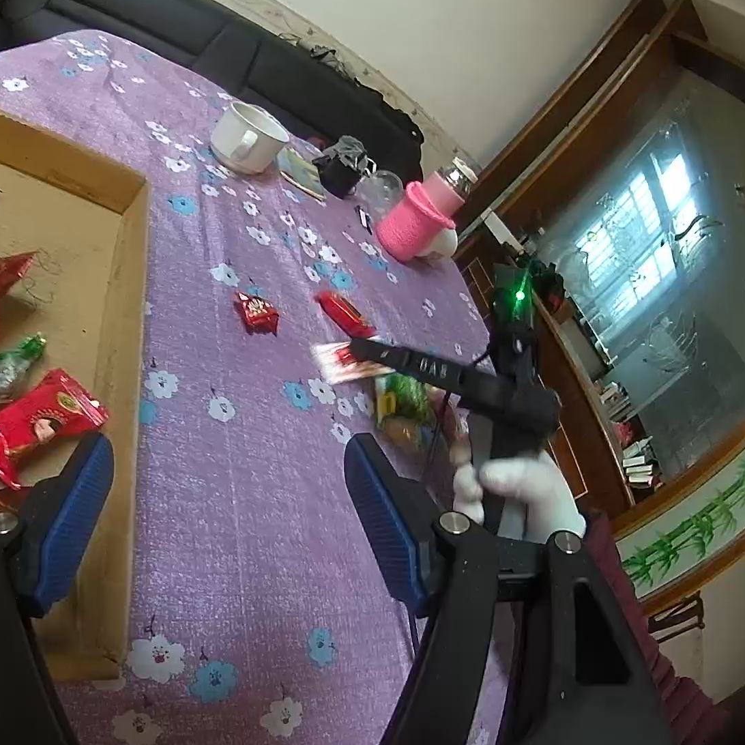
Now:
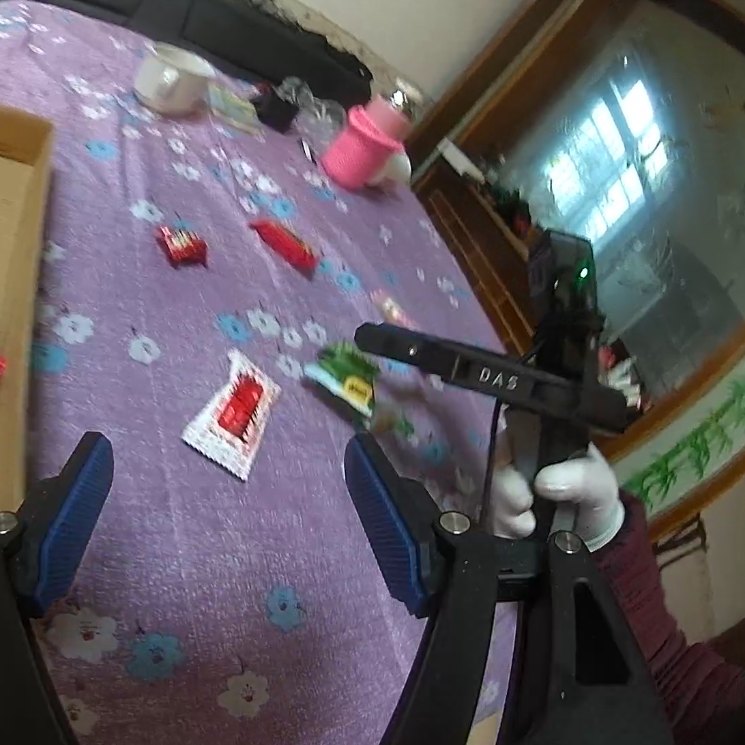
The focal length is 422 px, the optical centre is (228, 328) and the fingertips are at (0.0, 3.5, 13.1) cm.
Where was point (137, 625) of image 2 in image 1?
[202, 652]
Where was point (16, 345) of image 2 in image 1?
[125, 401]
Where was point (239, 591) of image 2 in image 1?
[287, 628]
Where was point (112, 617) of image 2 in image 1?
[182, 644]
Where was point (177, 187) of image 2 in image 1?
[250, 251]
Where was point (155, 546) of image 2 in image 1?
[222, 585]
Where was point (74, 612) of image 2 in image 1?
[149, 638]
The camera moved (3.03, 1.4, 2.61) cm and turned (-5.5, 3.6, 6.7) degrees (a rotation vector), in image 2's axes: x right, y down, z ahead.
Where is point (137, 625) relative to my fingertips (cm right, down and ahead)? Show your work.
Match in image 1: (202, 652)
Lens distortion: too large to triangulate
Estimated depth ≈ 13.1 cm
Right of the camera ≈ -3.5 cm
Down from the camera ≈ 11.5 cm
From the fingertips = (right, down, depth) - fingertips = (-3.5, 11.5, 13.1) - (0.0, 3.5, 13.1) = (-3.5, 8.0, 0.0) cm
Is that point where the fingertips would close? no
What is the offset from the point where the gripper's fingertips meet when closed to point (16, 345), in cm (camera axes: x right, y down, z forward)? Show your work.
Match in image 1: (125, 401)
Lens distortion: too large to triangulate
Estimated depth ≈ 15.0 cm
Right of the camera ≈ -8.3 cm
Down from the camera ≈ 0.7 cm
From the fingertips = (right, down, depth) - fingertips = (-8.3, 0.7, 15.0) - (0.0, 3.5, 13.1) = (-8.3, -2.8, 1.9) cm
Is that point where the fingertips would close? no
